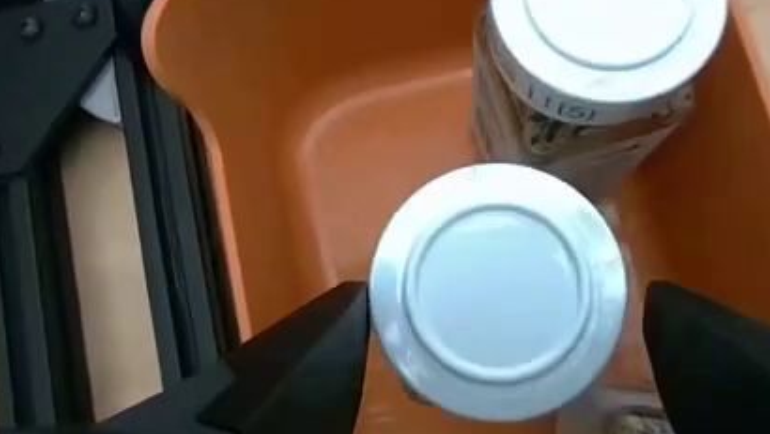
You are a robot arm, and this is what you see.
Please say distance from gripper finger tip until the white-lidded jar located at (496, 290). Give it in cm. 0.9
